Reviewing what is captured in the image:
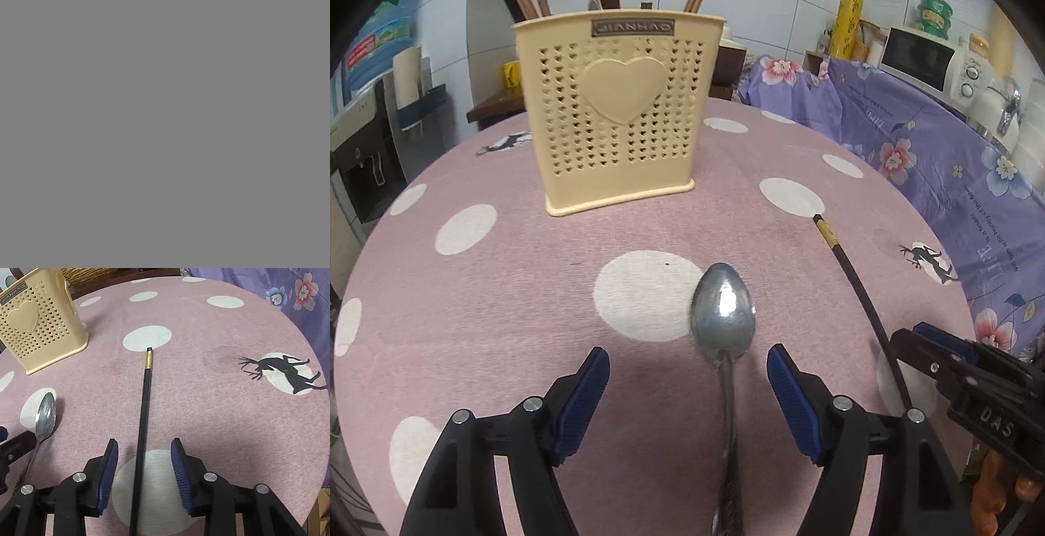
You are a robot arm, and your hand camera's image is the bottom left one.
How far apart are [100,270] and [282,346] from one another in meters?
0.803

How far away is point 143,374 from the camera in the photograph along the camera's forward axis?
199mm

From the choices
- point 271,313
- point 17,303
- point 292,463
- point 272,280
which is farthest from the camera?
point 272,280

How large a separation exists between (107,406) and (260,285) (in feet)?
2.742

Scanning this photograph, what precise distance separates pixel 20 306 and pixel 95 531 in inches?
11.26

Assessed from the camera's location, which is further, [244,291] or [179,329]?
[244,291]

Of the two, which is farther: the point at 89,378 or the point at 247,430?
the point at 89,378

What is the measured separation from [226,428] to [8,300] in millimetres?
315

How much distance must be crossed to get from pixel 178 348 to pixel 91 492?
0.635ft

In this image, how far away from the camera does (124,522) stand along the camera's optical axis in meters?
0.107

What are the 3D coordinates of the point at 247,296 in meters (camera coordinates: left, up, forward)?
(-0.183, 0.219, 0.303)

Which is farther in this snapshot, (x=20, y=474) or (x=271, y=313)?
(x=271, y=313)

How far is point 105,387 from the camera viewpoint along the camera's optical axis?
19.7 centimetres

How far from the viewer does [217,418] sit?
0.151 m

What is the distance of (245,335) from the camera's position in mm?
218

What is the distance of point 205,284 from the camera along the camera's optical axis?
37.4cm

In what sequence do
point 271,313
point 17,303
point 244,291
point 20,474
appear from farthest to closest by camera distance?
point 244,291 → point 271,313 → point 17,303 → point 20,474

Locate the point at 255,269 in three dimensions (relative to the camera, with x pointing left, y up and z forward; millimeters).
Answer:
(-432, 583, 564)

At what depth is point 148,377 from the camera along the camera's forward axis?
0.194 m

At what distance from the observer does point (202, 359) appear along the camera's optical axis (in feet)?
0.654

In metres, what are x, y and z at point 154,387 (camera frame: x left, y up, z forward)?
(0.011, 0.015, 0.184)

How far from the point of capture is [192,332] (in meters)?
0.237

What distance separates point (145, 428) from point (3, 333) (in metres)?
0.271
